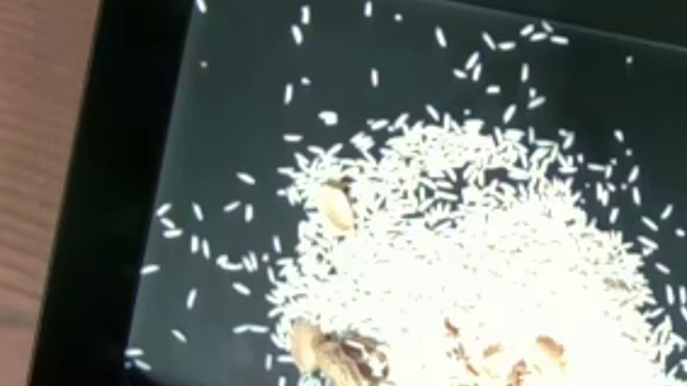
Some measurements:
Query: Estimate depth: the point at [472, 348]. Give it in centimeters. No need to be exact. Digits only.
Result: 27
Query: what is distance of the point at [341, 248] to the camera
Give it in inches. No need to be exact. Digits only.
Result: 11
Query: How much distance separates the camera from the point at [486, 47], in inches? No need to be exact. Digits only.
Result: 11
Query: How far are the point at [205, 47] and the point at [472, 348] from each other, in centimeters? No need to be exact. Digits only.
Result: 14
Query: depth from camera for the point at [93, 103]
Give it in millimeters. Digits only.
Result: 274
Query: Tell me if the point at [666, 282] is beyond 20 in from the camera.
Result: no
